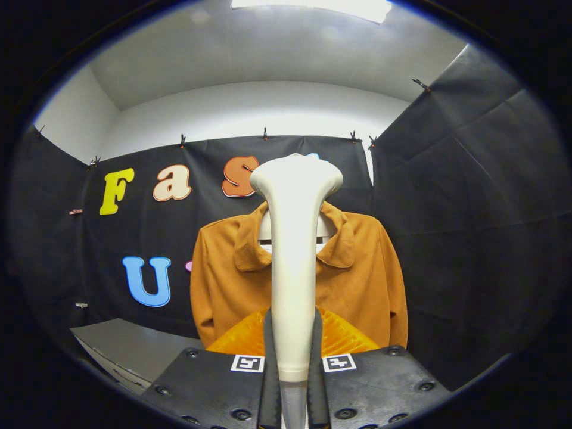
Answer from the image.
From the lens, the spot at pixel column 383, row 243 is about 368 mm away.
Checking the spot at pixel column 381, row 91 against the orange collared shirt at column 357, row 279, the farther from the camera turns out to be the spot at pixel column 381, row 91.
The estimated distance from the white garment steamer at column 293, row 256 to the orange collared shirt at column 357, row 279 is 266 mm.
